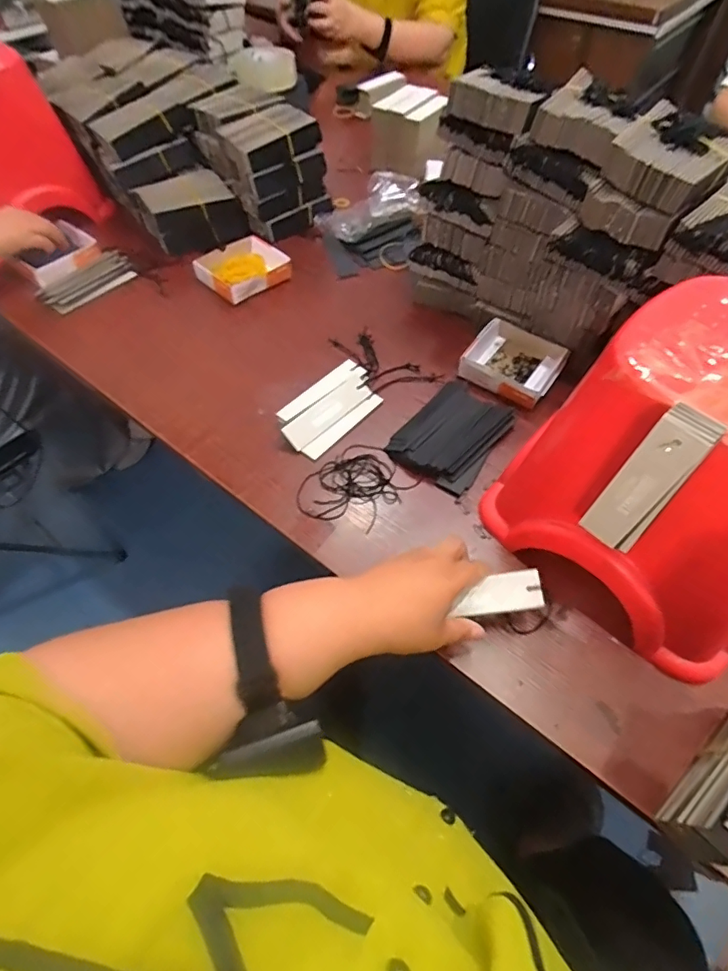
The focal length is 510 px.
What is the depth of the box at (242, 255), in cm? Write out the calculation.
Endpoints: (207, 287), (282, 251)
True size: about 12.8 cm
Size in the image = sqrt((282 - 207)^2 + (287 - 251)^2) = 83 px
Distance = focal length * true size / size in the image = 510 * 12.8 / 83 = 78.7 cm
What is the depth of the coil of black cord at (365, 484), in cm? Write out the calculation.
Endpoints: (310, 518), (383, 449)
True size: about 11.2 cm
Size in the image = sqrt((383 - 310)^2 + (518 - 449)^2) = 100 px
Distance = focal length * true size / size in the image = 510 * 11.2 / 100 = 57.1 cm
